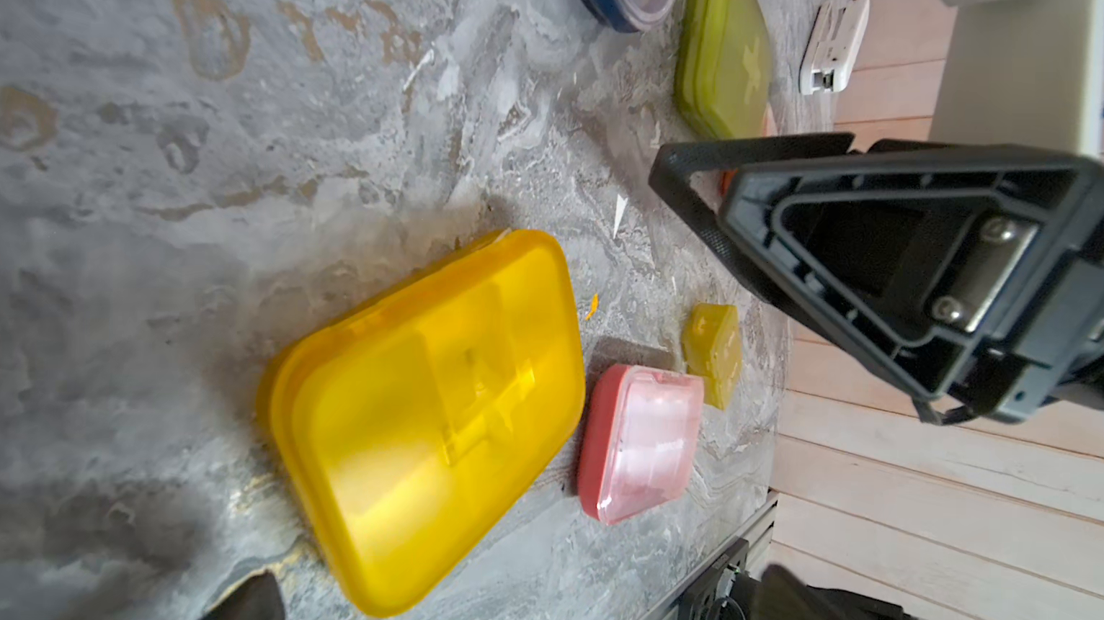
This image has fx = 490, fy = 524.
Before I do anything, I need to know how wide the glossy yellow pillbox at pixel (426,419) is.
9.4 cm, roughly.

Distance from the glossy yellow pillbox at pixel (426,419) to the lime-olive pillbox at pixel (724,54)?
Just about 22.8 cm.

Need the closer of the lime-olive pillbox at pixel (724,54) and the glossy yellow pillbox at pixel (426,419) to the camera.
Going with the glossy yellow pillbox.

